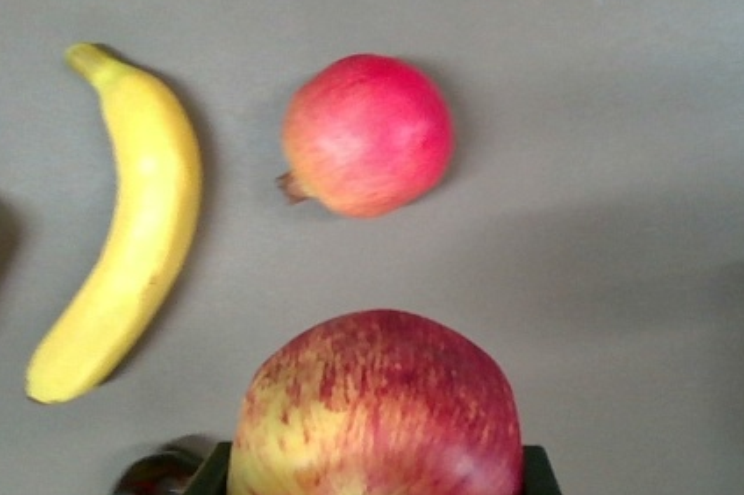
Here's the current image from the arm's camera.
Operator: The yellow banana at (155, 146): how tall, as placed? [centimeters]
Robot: 3.9 cm.
